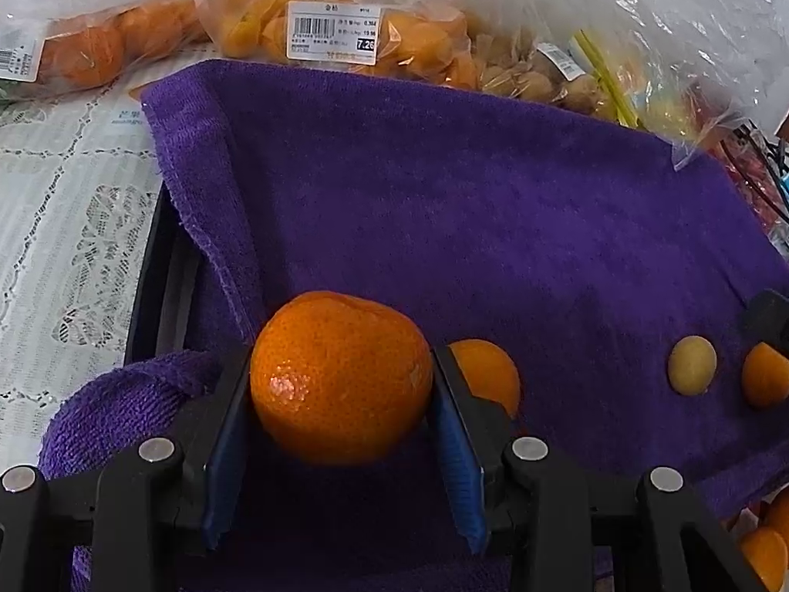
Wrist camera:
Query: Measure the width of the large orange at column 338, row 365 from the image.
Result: It measures about 39 millimeters.
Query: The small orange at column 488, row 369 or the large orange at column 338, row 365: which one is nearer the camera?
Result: The large orange, I think.
